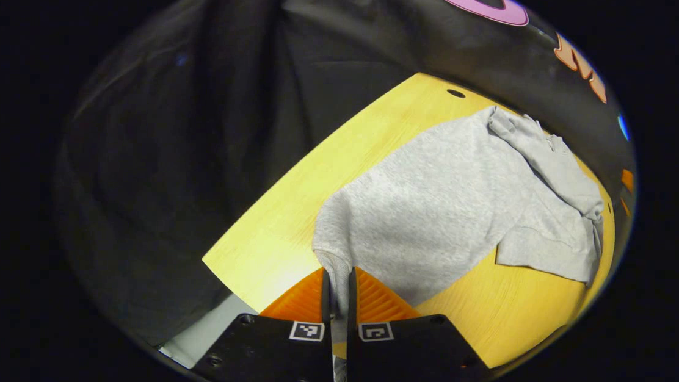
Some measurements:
### What's the distance to the spot at pixel (449, 313) from the camera position? (Unit: inches) Answer in a sentence.
Seen from the camera, the spot at pixel (449, 313) lies at a depth of 4.6 in.

### Distance of the grey quarter-zip sweatshirt at (440, 199) from camera < 10 in? (yes/no)
yes

### The spot at pixel (422, 69) and the spot at pixel (488, 283): which of them is farther from the lens? Answer in a sentence.
When the spot at pixel (422, 69) and the spot at pixel (488, 283) are compared by camera distance, the farther is the spot at pixel (422, 69).

### is the camera less than 3 in away from the yellow worktop at (282, 235)
(yes/no)
no

### how far apart the spot at pixel (488, 283) and the spot at pixel (422, 66)
(Unit: inches) Answer in a sentence.
The segment joining the spot at pixel (488, 283) and the spot at pixel (422, 66) has a length of 25.5 in.

### Give me the direct distance from the spot at pixel (422, 69) to the grey quarter-zip sweatshirt at (440, 199). (Unit: inches) Answer in a sentence.
The spot at pixel (422, 69) and the grey quarter-zip sweatshirt at (440, 199) sit about 21.9 in from each other.

### Please report the distance between the lens and the spot at pixel (346, 69). (Unit: inches) Answer in a sentence.
The spot at pixel (346, 69) has a depth from the camera of 19.2 in.

### Depth estimate for the spot at pixel (422, 66), please. (Unit: inches) Answer in a sentence.
Looking through the camera, the spot at pixel (422, 66) is about 17.8 in away.

